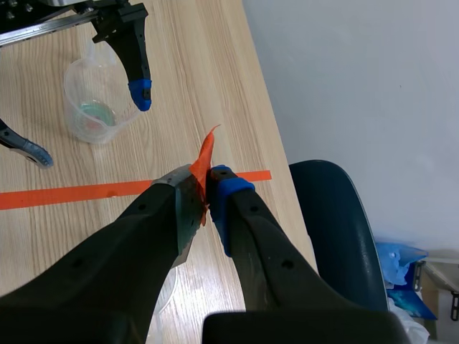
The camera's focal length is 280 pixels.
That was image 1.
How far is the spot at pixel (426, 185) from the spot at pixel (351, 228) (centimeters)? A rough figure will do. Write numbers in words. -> ninety-six centimetres
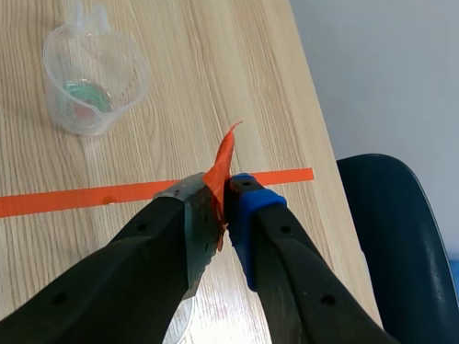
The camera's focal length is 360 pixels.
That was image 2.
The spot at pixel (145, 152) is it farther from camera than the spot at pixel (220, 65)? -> no
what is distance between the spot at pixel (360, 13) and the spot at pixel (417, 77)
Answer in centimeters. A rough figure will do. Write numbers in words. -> twenty-five centimetres
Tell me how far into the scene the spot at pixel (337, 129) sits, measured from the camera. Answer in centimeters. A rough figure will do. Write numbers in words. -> one hundred twenty-six centimetres
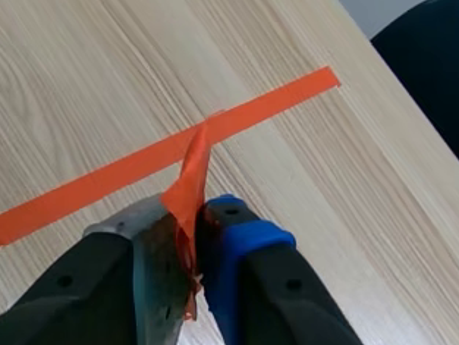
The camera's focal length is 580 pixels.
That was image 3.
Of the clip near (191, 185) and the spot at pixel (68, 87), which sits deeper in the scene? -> the spot at pixel (68, 87)
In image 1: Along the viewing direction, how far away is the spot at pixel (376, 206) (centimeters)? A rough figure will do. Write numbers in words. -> one hundred fifty-four centimetres
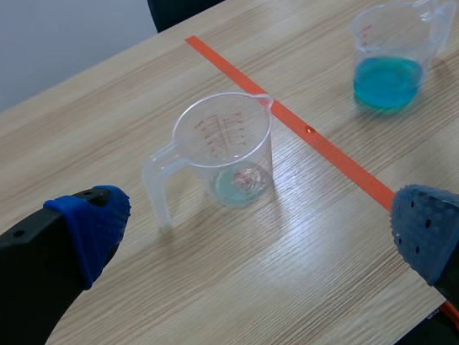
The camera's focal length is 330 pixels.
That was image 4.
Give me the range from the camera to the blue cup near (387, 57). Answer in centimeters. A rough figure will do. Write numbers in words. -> thirty-four centimetres
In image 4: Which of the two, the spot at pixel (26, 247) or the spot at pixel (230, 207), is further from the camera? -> the spot at pixel (230, 207)
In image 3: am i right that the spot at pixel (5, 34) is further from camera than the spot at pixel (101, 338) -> yes
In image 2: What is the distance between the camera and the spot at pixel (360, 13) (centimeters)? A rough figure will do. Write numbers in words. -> eighty-nine centimetres
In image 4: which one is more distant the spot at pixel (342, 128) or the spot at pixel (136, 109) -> the spot at pixel (136, 109)
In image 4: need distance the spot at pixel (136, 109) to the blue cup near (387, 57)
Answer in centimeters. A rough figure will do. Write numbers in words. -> thirty-four centimetres
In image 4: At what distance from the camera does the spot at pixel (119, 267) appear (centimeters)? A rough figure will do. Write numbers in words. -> thirty-four centimetres
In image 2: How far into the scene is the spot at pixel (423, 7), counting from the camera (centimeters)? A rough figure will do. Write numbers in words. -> eighty-two centimetres
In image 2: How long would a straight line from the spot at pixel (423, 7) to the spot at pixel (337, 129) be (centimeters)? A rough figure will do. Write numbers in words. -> fifty-one centimetres
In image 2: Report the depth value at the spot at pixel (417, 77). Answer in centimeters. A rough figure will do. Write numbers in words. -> ninety-eight centimetres
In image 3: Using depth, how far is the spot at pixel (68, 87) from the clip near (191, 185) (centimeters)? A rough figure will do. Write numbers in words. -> thirty-one centimetres
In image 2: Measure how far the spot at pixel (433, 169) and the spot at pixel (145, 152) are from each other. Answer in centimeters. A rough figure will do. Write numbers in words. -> one hundred nineteen centimetres
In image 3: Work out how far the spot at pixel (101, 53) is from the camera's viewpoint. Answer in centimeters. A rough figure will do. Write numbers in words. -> forty-four centimetres
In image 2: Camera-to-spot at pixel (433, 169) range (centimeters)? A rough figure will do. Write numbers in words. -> one hundred twenty-six centimetres
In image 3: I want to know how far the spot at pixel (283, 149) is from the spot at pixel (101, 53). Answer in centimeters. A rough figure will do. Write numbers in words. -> sixteen centimetres
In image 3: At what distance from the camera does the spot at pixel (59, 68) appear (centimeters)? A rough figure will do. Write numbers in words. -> forty-two centimetres
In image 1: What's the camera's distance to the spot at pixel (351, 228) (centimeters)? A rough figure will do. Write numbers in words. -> sixty centimetres
